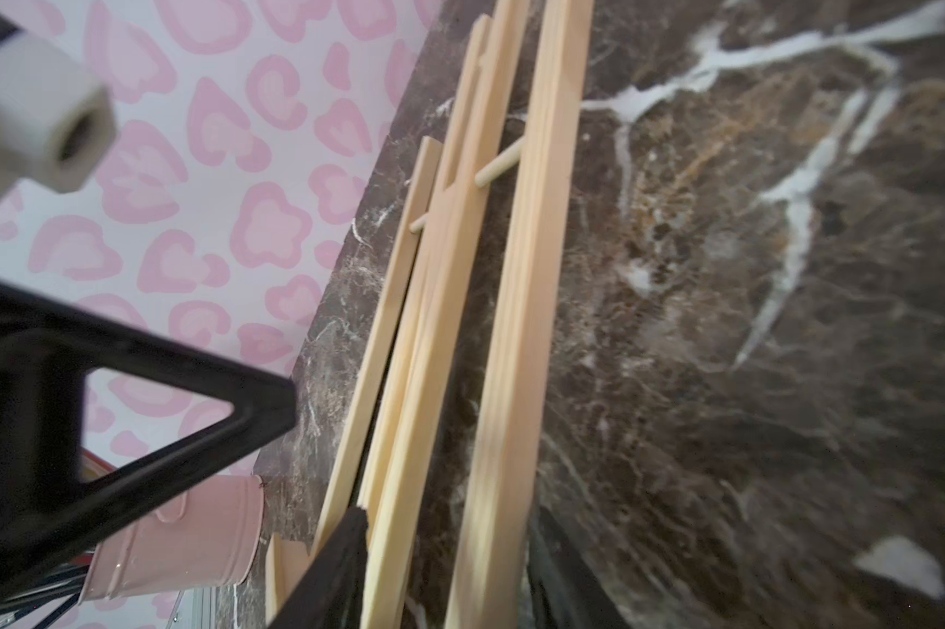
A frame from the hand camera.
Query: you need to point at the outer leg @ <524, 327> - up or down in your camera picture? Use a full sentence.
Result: For pointing at the outer leg @ <524, 327>, the required shift in the wrist image is up.
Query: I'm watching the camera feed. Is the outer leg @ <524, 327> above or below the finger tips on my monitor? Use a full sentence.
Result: The outer leg @ <524, 327> appears above the finger tips in the photo.
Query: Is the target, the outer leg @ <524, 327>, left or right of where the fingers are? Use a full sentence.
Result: To bring the tool in line with the outer leg @ <524, 327>, nudge it right.
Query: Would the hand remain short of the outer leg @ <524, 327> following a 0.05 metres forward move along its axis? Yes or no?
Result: no
